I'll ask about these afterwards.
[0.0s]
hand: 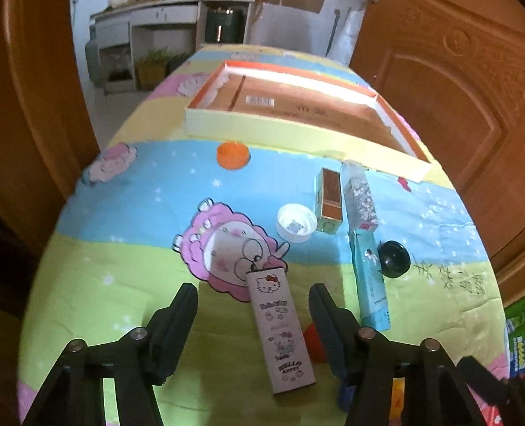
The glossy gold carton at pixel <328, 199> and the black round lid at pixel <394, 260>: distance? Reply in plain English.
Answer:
Estimated: 7.3 cm.
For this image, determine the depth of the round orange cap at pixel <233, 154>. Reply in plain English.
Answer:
20.8 cm from the camera.
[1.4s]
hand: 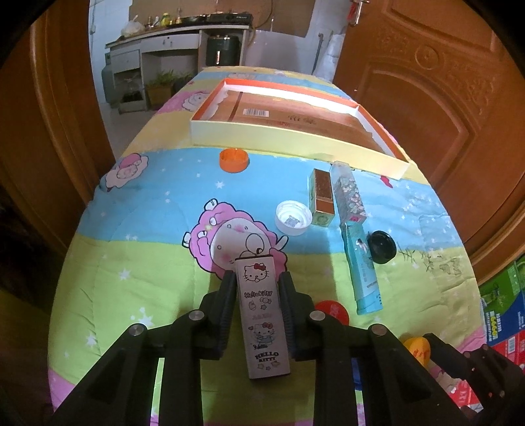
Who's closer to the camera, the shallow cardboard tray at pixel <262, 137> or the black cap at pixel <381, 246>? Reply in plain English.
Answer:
The black cap is in front.
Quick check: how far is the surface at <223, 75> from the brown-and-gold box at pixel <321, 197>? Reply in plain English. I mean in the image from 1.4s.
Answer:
My estimate is 55.7 cm.
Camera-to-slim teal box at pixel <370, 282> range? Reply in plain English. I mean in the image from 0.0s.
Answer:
Somewhere near 14.7 cm.
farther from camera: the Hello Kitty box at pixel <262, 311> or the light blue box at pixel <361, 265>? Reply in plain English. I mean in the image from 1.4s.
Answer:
Probably the light blue box.
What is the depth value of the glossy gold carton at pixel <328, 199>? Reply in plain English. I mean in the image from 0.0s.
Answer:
Estimated at 18.1 cm.
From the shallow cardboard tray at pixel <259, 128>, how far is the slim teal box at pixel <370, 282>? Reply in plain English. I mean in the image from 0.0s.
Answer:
It's about 17.4 cm.
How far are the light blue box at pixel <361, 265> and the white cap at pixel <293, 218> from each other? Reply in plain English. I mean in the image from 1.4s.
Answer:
Straight line: 6.8 cm.
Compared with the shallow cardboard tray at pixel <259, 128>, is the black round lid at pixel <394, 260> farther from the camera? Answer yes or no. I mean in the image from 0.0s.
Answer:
No.
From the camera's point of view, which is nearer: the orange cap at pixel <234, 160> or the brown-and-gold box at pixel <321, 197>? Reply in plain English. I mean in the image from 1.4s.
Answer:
Looks like the brown-and-gold box.
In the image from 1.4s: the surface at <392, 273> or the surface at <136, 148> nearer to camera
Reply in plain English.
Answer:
The surface at <392, 273> is nearer.
